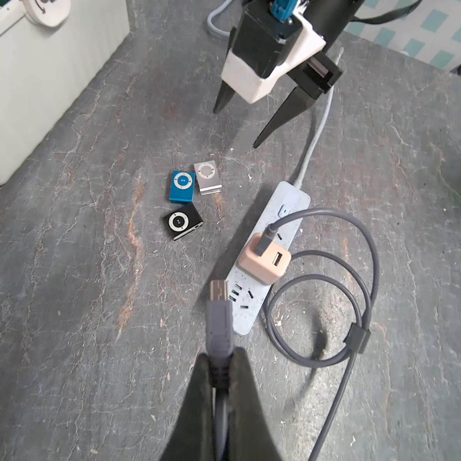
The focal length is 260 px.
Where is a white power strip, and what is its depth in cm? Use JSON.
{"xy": [247, 290], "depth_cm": 26.5}
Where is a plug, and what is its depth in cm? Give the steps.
Pixel: (265, 266)
Endpoints: (244, 247), (284, 273)
Apparent span = √((284 − 244)² + (273 − 247)²) = 48 px
Real span ≈ 4.1 cm
Depth = focal length × real span / apparent span = 260 × 4.1 / 48 = 22.2 cm
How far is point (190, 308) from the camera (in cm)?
27.8
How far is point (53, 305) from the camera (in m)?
0.265
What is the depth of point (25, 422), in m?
0.228
